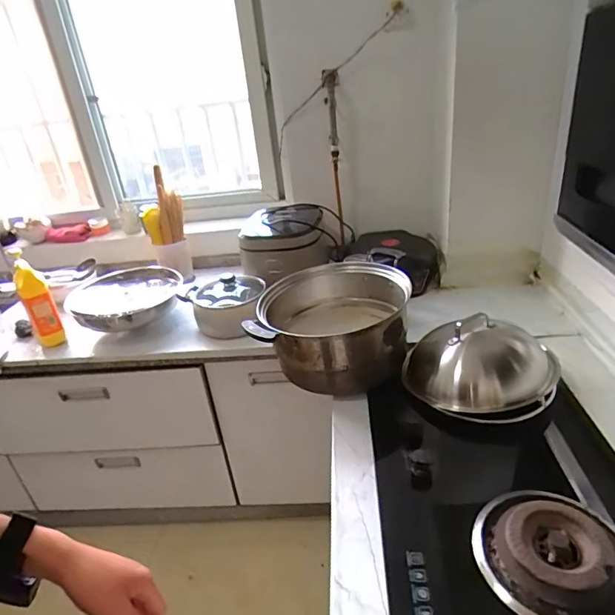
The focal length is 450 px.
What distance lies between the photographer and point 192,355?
1.237 m

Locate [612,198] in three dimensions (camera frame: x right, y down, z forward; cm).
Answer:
(62.3, -22.3, 92.9)

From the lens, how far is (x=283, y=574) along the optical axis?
4.696 feet

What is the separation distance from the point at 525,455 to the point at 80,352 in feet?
3.941

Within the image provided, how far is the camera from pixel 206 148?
1.851m

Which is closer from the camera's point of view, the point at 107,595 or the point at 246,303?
the point at 107,595

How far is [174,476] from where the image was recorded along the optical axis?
1468 millimetres

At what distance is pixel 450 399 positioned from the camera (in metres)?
0.881

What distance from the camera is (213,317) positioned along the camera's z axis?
49.20 inches

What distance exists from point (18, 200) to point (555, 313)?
1855 millimetres

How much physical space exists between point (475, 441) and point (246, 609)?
3.036 ft

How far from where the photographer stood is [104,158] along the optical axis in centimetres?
168.1

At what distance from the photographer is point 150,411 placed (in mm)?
1349

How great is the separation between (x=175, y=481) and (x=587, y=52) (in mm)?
1547

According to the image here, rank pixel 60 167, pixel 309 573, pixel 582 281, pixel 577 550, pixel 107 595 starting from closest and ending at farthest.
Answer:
pixel 107 595 < pixel 577 550 < pixel 582 281 < pixel 309 573 < pixel 60 167

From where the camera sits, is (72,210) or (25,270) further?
(72,210)

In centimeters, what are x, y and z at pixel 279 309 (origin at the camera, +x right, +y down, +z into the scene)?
(-6.9, 0.5, 113.3)

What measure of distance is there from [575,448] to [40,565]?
3.337 feet

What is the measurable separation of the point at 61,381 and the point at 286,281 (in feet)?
2.400

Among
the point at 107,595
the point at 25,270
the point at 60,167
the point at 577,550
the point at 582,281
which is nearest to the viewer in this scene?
the point at 107,595

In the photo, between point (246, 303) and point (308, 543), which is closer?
point (246, 303)

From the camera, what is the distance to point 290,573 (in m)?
1.432

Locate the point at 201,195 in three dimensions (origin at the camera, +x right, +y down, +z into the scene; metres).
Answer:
(-0.438, -0.462, 1.884)
